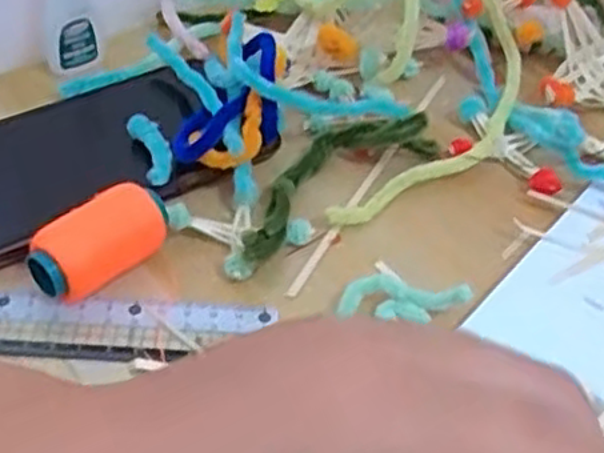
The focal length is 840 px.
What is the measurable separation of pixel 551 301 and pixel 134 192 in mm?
170

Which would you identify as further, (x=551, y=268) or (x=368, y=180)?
(x=368, y=180)

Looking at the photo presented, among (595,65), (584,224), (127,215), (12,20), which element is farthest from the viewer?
(595,65)

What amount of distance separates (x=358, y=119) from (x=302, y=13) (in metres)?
0.090

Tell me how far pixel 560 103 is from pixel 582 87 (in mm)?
35

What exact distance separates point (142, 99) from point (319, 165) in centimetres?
10.3

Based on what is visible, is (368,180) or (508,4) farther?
(508,4)

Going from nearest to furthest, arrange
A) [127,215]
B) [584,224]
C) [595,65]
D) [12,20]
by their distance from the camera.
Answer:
[127,215] → [584,224] → [12,20] → [595,65]

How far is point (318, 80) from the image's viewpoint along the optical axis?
428 mm

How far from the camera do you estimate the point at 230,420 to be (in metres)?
0.159

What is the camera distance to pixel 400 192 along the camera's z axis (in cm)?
37.7

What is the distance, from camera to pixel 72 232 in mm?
320

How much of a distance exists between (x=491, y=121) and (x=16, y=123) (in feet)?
0.735

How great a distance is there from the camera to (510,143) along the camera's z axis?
1.333 ft

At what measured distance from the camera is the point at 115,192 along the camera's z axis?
331 millimetres

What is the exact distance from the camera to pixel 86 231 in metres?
0.323

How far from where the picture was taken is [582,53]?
447 millimetres

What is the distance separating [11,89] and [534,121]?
0.859ft

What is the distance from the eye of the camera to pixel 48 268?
1.019ft

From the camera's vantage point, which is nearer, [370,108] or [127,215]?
[127,215]

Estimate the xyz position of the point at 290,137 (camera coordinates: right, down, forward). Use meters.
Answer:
(-0.006, -0.043, 0.407)

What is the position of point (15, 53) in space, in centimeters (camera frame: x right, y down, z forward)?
(-14.7, -8.9, 43.3)

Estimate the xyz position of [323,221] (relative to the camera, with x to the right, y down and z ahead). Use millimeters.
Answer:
(9, -2, 359)
